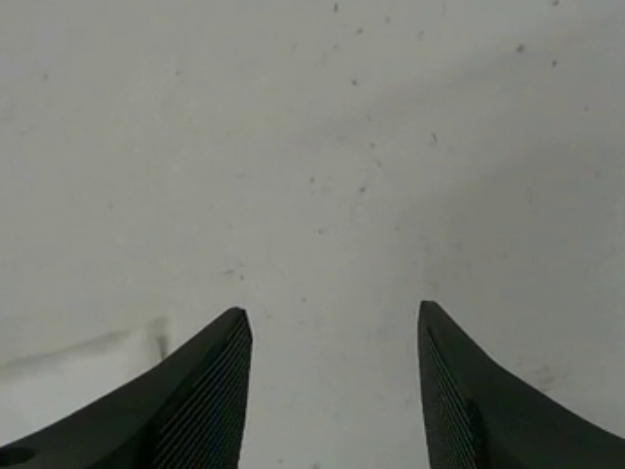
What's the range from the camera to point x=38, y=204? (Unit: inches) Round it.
roughly 17in
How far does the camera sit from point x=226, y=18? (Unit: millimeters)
roughly 352mm
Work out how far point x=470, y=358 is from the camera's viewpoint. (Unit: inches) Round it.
roughly 4in
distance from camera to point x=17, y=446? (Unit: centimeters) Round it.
roughly 8cm
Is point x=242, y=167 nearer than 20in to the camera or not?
yes
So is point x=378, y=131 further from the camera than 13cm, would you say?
yes
